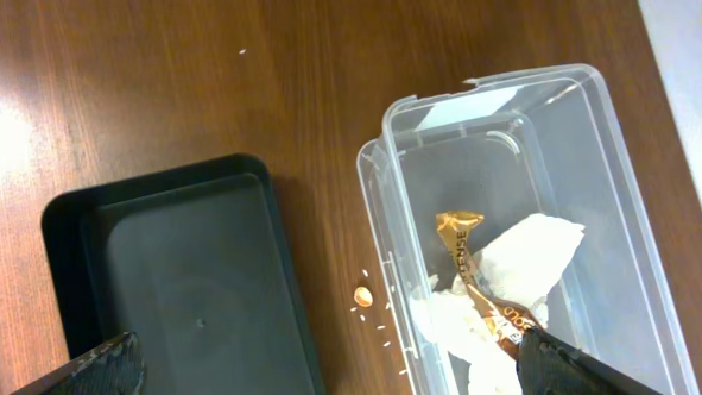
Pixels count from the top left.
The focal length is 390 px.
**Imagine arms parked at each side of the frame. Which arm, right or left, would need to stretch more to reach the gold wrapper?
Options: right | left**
left

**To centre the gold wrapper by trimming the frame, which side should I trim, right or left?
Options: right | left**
left

